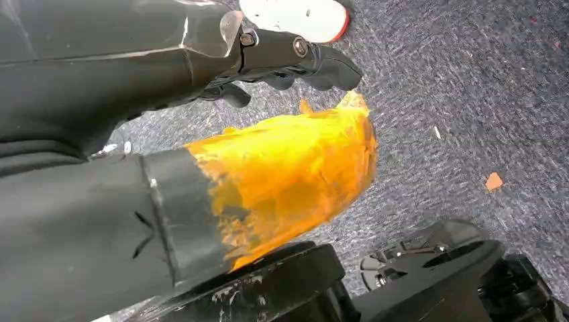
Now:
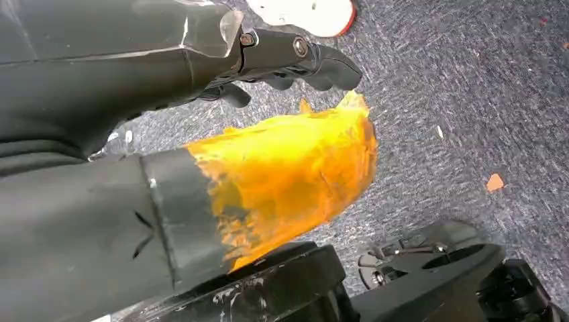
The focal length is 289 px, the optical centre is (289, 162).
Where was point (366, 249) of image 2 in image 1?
[367, 252]
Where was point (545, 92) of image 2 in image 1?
[539, 90]
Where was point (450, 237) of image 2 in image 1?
[451, 237]
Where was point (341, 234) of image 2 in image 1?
[343, 238]
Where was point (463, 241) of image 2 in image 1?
[465, 241]
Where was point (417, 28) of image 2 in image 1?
[410, 31]
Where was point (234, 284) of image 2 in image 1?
[233, 282]
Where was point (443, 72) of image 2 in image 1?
[438, 73]
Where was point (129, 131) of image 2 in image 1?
[127, 142]
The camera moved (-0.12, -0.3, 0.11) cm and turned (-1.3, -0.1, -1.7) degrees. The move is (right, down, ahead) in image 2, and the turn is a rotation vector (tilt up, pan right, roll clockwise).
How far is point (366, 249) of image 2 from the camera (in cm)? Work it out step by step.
Same point in image 1: (367, 252)
Lens distortion: small
With the camera's turn undone = (367, 252) rotated by (1.3, 0.1, 1.7) degrees = (364, 247)
Parallax in x = 364 - 366 = -2 px, too small to triangulate
Estimated depth: about 61.2 cm
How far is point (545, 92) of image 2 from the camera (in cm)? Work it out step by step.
Same point in image 1: (539, 90)
Lens distortion: small
With the camera's turn undone = (539, 90) rotated by (1.3, 0.1, 1.7) degrees = (543, 90)
Parallax in x = 543 - 545 = -2 px, too small to triangulate
Estimated depth: about 47.3 cm
